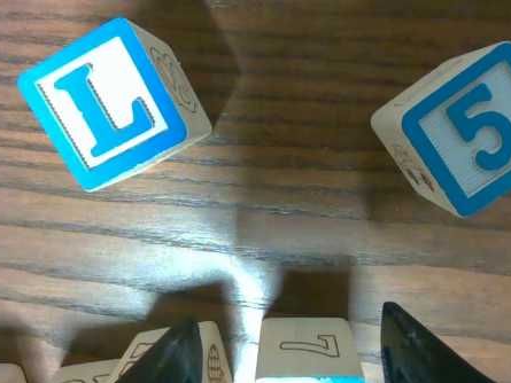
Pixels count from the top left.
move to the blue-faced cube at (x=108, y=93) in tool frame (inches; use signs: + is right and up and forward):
[-2, +2, +1]
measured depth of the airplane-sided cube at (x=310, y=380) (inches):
4
